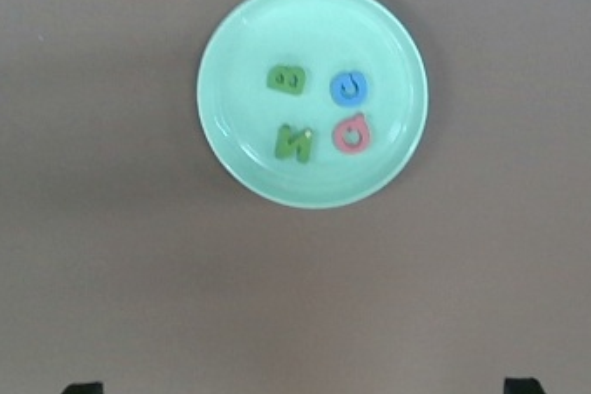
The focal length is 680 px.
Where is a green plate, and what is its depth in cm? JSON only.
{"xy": [312, 74], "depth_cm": 59.6}
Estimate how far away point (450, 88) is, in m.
0.599
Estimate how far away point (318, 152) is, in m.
0.614
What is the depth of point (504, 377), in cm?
67.8
